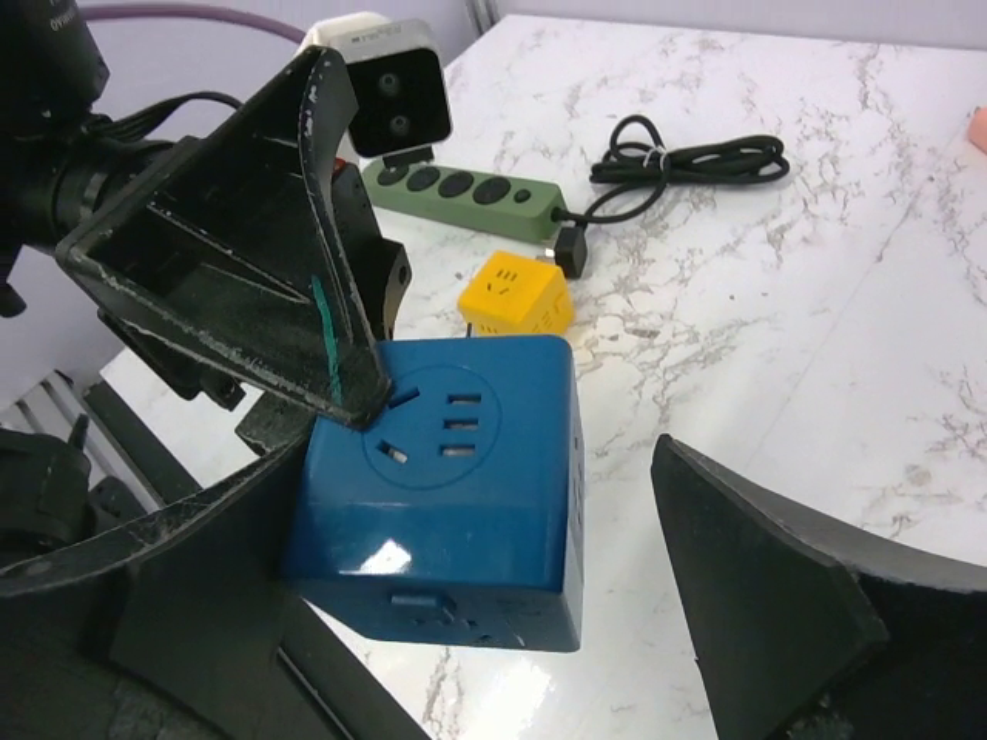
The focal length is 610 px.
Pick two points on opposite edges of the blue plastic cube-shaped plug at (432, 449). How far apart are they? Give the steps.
Physical span ≈ 6.8 cm
Edges: (432, 341), (432, 642)
Span in the image = 642 - 341 = 301 px
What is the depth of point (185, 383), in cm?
18.8
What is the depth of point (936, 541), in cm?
31.8
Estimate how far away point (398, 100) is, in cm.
23.2
